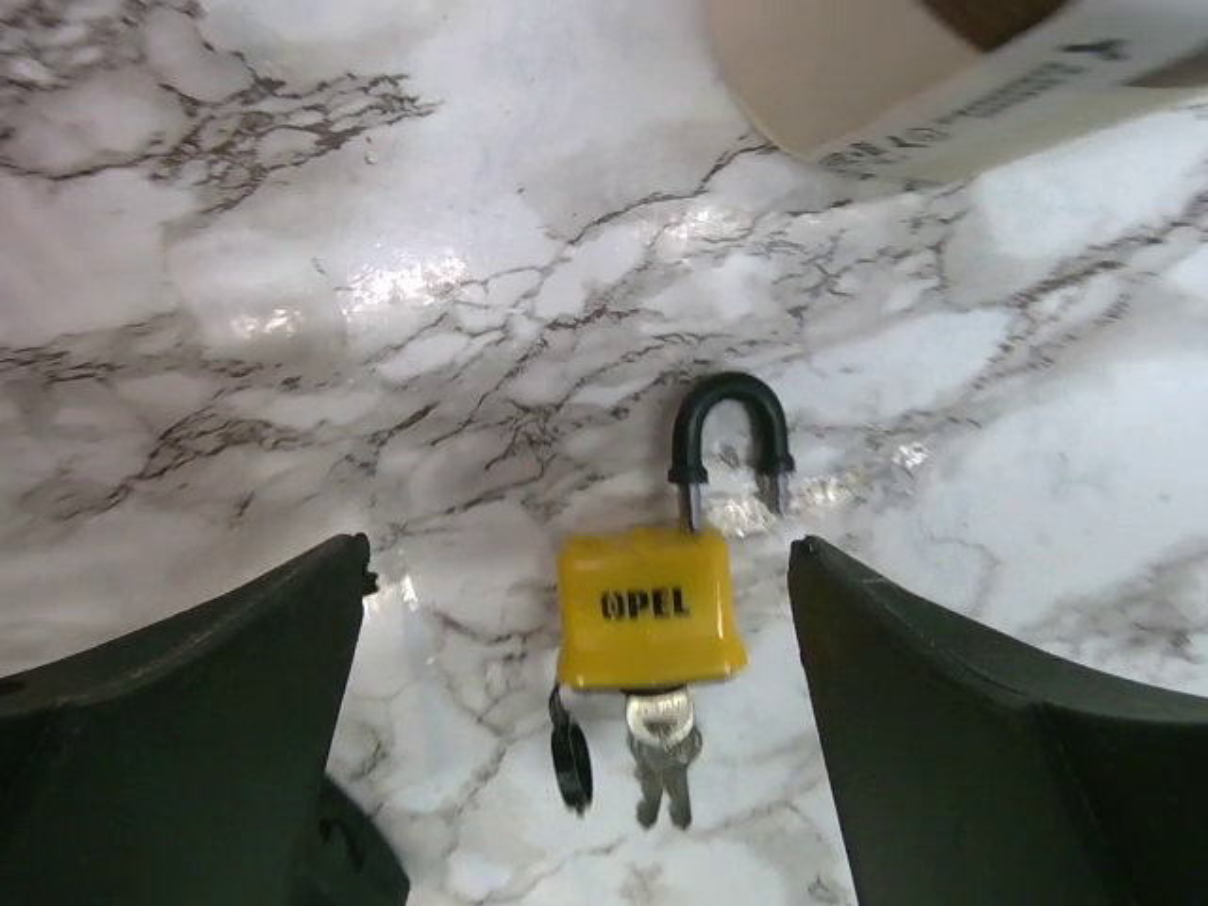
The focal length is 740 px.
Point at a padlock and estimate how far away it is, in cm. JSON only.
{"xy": [644, 593], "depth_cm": 18.3}
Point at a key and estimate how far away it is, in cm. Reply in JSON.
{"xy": [665, 735], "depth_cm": 20.5}
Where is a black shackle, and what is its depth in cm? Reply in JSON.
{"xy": [731, 385], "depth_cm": 19.1}
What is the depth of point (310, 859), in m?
0.191
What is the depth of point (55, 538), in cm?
19.5
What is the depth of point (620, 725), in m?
0.221
